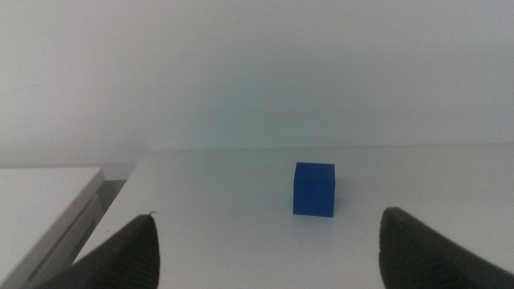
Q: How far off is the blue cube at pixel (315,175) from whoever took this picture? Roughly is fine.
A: 46 cm
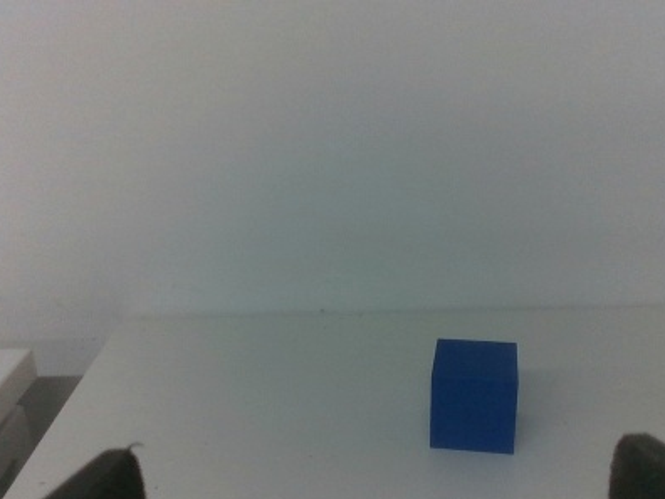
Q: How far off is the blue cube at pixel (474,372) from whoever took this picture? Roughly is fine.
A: 45 cm
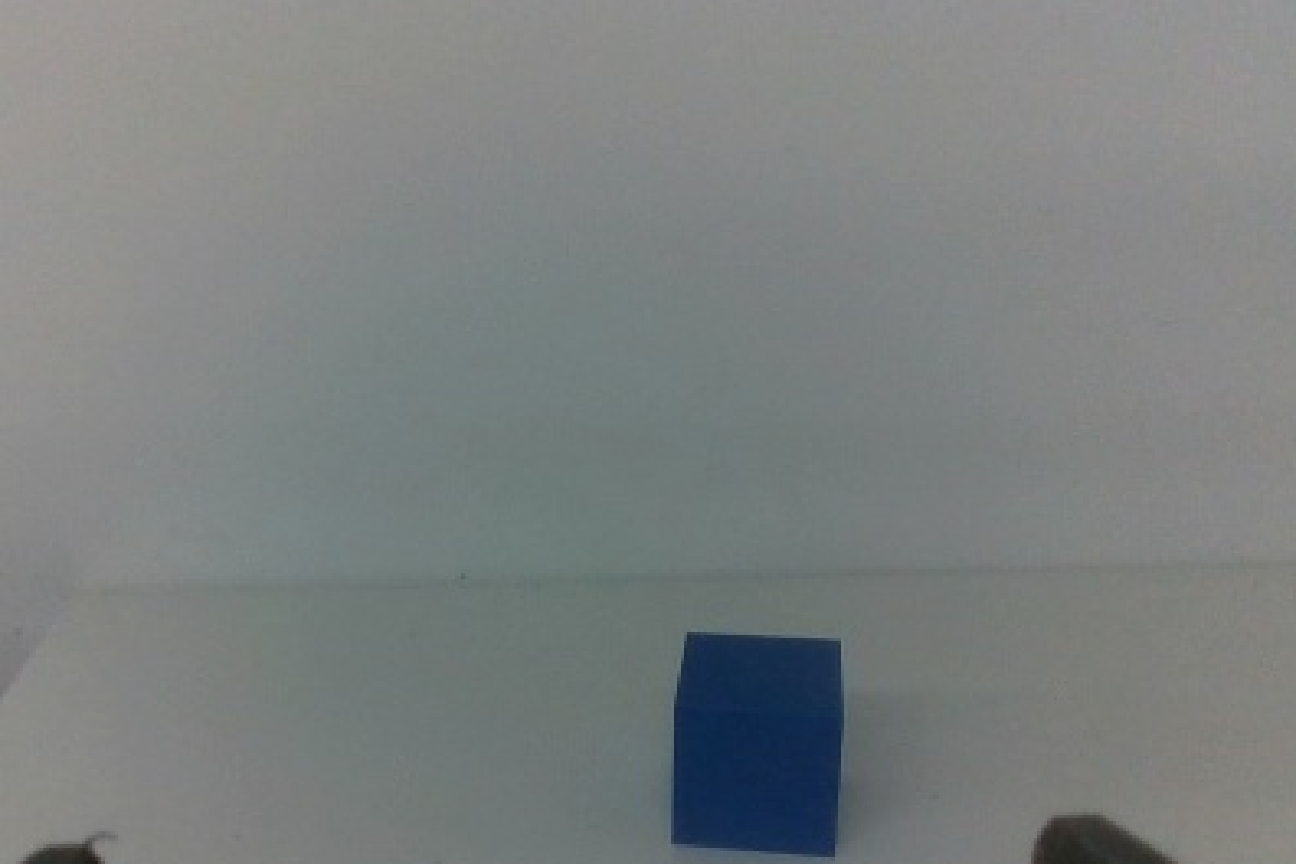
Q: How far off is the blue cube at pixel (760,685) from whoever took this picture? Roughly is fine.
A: 46 cm
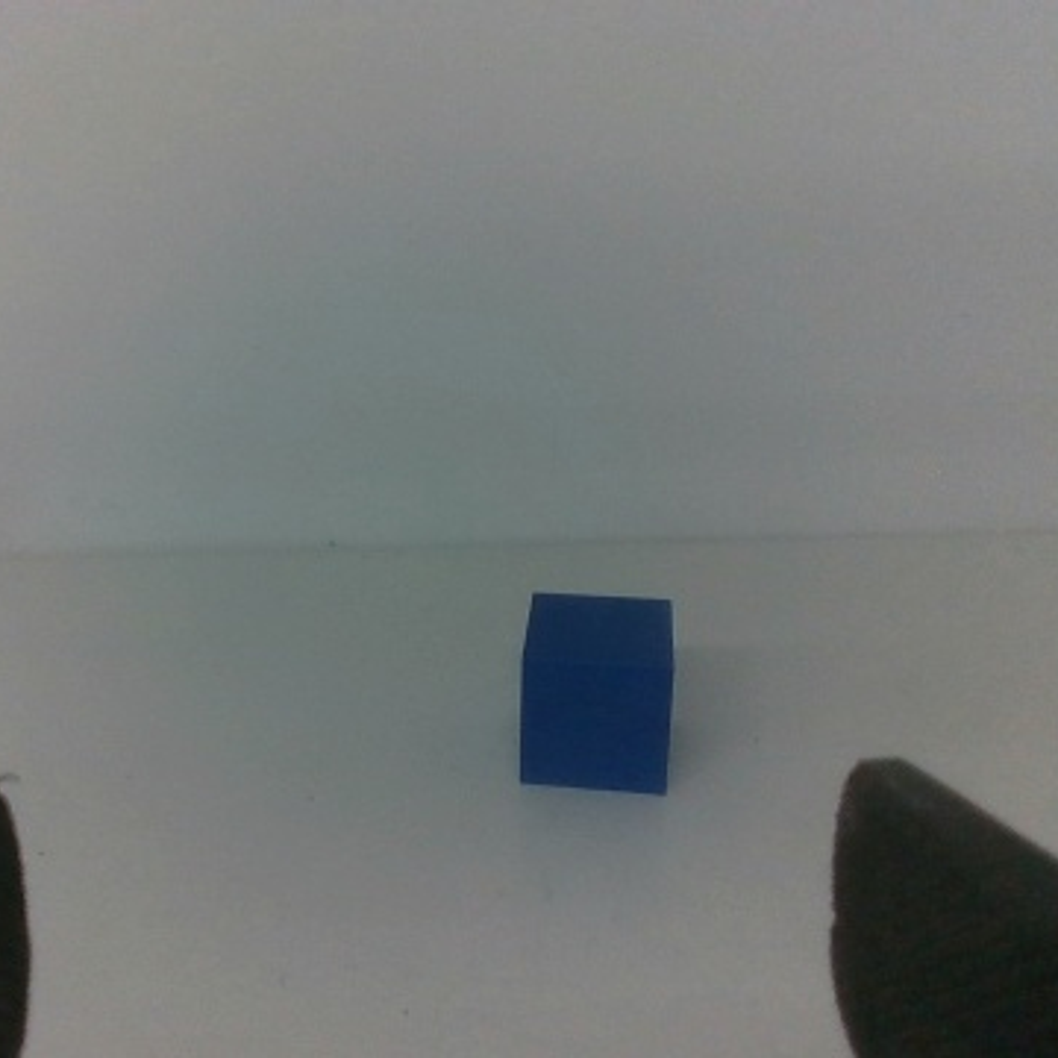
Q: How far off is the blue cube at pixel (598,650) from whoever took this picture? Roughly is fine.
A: 45 cm
